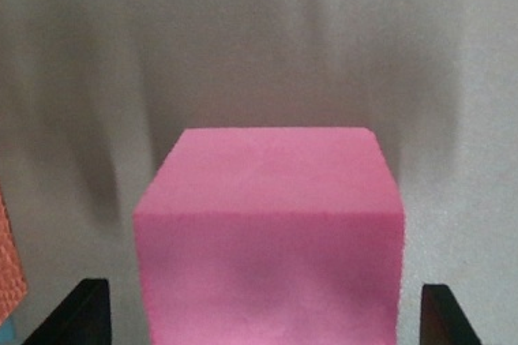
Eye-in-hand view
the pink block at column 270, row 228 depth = 4.3 inches.
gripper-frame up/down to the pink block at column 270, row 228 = Up by 1.7 inches.
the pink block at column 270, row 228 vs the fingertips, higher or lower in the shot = Higher.
